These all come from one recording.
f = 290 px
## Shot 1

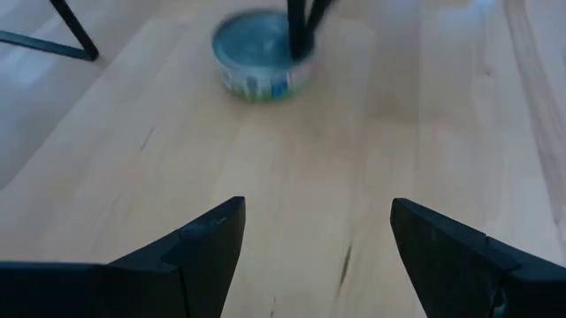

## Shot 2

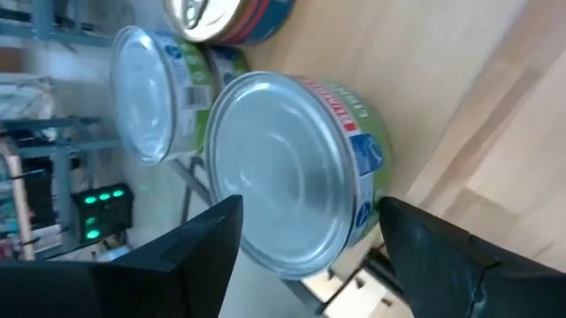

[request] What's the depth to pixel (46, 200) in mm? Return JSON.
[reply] {"answer_mm": 2631}
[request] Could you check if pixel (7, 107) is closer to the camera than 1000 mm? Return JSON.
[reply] {"answer": false}
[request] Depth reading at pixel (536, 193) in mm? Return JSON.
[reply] {"answer_mm": 223}
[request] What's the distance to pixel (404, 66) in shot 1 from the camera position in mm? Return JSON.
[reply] {"answer_mm": 272}
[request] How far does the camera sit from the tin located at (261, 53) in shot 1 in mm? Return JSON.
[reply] {"answer_mm": 242}
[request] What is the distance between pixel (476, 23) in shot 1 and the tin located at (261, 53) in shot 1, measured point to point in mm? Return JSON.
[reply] {"answer_mm": 249}
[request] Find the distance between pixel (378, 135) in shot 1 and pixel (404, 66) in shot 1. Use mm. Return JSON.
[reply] {"answer_mm": 92}
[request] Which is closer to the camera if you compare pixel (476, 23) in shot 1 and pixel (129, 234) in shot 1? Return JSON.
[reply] {"answer": "pixel (129, 234) in shot 1"}
